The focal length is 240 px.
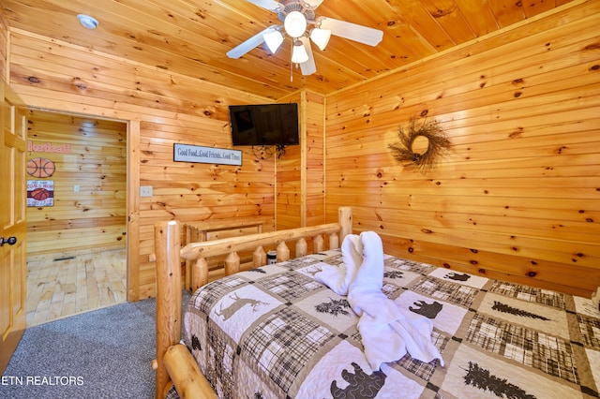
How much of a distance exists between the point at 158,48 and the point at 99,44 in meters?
0.53

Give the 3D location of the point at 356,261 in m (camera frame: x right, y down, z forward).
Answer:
(0.32, 0.35, 1.36)

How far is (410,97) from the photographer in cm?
255

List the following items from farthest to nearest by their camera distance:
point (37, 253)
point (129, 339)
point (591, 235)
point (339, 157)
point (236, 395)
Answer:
point (37, 253), point (339, 157), point (129, 339), point (591, 235), point (236, 395)

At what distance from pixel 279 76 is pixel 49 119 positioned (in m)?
4.28

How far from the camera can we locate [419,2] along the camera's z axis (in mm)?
1716

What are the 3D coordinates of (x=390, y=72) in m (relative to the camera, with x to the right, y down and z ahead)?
(1.00, -1.41, 2.70)

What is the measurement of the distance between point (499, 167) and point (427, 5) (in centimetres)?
138

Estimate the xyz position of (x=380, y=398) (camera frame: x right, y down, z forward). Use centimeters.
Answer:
(21, 53, 65)

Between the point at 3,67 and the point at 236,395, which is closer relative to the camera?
the point at 236,395

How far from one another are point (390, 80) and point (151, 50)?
248 cm

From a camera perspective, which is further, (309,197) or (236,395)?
(309,197)

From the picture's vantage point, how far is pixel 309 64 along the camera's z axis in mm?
1955

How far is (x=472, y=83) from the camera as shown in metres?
2.15

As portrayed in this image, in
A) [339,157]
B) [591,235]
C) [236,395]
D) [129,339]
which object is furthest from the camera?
[339,157]

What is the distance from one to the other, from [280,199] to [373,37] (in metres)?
2.50

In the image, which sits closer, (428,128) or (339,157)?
(428,128)

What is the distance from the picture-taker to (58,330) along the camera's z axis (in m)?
2.15

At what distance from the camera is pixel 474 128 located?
84.4 inches

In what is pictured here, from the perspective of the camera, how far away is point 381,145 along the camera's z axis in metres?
2.78

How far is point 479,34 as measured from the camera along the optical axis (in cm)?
206

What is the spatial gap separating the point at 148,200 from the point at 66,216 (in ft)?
9.99

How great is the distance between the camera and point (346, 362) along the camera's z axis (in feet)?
2.51
